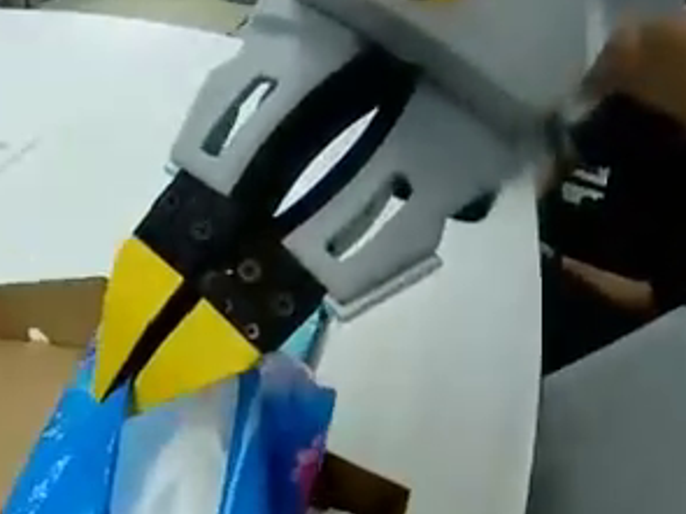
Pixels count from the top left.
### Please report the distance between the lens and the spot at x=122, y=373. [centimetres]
~12.1 centimetres

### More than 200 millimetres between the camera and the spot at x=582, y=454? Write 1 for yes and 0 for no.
1

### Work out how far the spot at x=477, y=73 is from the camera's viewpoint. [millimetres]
~103 millimetres

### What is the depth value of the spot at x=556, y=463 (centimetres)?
~35.4 centimetres

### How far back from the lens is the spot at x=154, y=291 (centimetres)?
~11.9 centimetres

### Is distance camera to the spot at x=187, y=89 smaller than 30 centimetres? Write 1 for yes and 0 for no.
0

